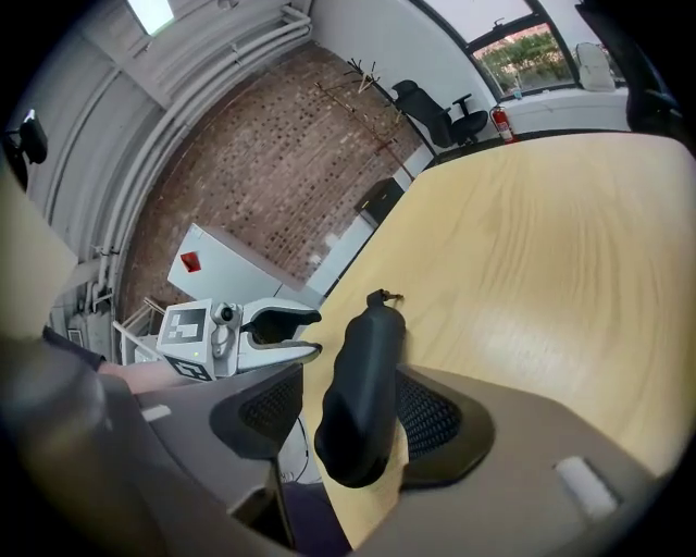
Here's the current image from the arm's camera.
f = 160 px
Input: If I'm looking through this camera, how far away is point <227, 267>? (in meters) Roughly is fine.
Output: 1.1
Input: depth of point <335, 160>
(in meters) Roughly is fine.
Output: 1.6
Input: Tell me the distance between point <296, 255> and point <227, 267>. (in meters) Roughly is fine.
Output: 0.8
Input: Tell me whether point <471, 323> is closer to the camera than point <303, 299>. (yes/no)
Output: yes
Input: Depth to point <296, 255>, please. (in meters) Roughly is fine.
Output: 1.8
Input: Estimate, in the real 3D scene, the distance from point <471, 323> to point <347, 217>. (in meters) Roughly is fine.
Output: 1.9
